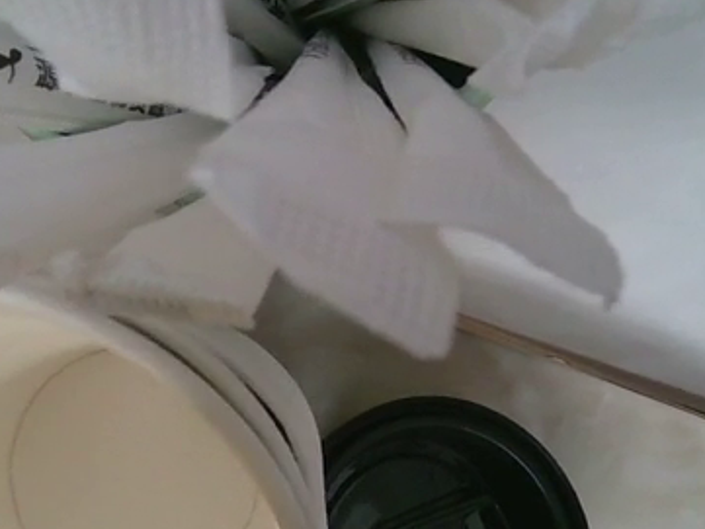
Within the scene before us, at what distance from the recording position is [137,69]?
0.231 ft

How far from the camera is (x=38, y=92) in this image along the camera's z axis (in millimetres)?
84

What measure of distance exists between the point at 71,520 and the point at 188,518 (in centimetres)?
2.5

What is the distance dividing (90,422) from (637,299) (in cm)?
15.4

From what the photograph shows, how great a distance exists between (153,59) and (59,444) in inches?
4.41

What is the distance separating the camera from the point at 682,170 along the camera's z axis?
0.749 feet

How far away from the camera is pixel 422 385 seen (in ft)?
0.845

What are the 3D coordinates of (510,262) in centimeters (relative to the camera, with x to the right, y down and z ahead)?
(4.5, 0.0, 22.3)

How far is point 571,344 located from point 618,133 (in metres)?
0.063

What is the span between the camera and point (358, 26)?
131 millimetres

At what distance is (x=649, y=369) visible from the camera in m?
0.224

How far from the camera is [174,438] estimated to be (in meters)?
0.166

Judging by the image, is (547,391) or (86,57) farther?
(547,391)

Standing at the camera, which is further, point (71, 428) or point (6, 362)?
point (71, 428)

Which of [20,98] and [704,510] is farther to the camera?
[704,510]

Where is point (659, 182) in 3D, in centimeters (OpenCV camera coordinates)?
(8.8, -2.4, 22.8)

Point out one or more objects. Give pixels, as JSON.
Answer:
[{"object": "wrapped straws", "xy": [270, 104]}]

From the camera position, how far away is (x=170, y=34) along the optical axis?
0.067 meters
